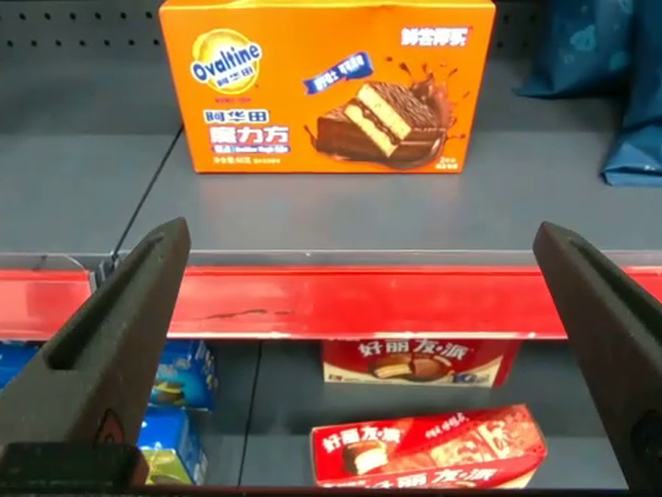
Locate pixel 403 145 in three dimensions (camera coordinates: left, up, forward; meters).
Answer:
(-0.047, 0.067, 0.292)

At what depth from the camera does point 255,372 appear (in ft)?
2.188

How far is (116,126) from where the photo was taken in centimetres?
35.3

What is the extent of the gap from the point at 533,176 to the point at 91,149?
0.312 m

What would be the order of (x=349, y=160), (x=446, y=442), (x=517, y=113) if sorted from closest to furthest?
(x=349, y=160), (x=517, y=113), (x=446, y=442)

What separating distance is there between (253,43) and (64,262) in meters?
0.162

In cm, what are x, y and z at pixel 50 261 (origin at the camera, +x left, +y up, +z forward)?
(15.2, -0.7, 24.4)

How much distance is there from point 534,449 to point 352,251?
14.37 inches

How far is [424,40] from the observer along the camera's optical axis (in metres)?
0.259

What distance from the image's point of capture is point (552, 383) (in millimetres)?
645

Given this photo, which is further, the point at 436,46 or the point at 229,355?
the point at 229,355

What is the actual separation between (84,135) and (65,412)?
1.092 feet

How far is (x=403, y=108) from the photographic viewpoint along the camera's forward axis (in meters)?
0.280

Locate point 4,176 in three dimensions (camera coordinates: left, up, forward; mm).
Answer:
(221, 49, 304)

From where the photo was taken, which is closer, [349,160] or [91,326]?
[91,326]

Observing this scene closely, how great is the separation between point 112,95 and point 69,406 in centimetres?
39.8

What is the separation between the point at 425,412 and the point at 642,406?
0.576 meters

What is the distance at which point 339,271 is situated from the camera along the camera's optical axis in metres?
0.239

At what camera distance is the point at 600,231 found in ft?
0.832

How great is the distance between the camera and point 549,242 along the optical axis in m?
0.119

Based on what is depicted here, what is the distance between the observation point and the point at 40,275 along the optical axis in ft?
0.788

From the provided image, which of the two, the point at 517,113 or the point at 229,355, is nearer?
the point at 517,113

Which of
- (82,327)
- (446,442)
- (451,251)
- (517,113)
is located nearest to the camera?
(82,327)
